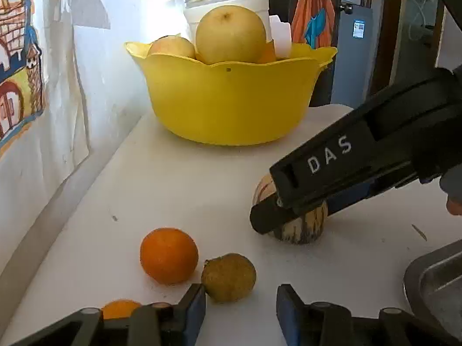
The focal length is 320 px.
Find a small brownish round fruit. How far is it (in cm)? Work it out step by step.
Pixel: (229, 277)
Edges: (221, 256), (237, 300)
Size in the image = sqrt((237 - 221)^2 + (300 - 256)^2) = 47 px
Actual size: about 2.4 cm
Depth = focal length * actual size / size in the image = 320 * 2.4 / 47 = 16.3 cm
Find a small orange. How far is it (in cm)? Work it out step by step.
Pixel: (168, 252)
Edges: (140, 256), (198, 256)
Size in the image = 198 - 140 = 58 px
Actual size: about 3.2 cm
Depth = focal length * actual size / size in the image = 320 * 3.2 / 58 = 17.7 cm
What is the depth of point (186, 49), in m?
0.261
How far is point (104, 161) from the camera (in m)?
0.279
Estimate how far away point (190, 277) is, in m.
0.181
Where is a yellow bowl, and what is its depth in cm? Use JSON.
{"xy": [221, 102], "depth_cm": 25.8}
